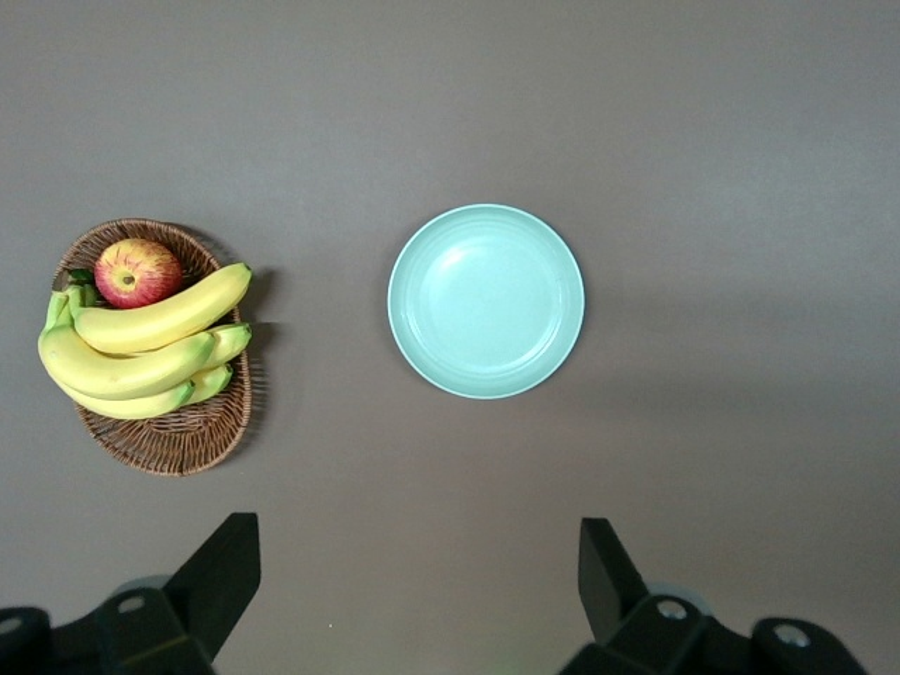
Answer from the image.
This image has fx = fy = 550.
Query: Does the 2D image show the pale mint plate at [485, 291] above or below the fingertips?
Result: above
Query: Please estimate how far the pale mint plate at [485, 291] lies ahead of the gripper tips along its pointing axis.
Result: 414 millimetres
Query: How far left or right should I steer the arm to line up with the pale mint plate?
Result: right 42 millimetres
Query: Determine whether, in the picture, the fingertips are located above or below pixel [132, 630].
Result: above
